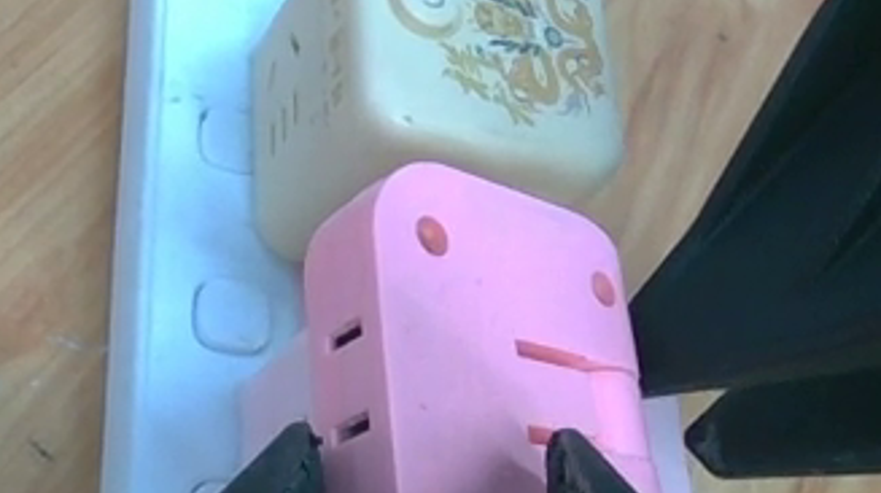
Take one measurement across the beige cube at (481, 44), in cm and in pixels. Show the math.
True span ~ 7.4 cm
Edges: (253, 90), (605, 20)
Span in the image = sqrt((605 - 253)**2 + (90 - 20)**2) = 359 px
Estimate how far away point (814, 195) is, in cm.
18.0
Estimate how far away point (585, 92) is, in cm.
22.2
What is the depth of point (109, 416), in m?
0.232
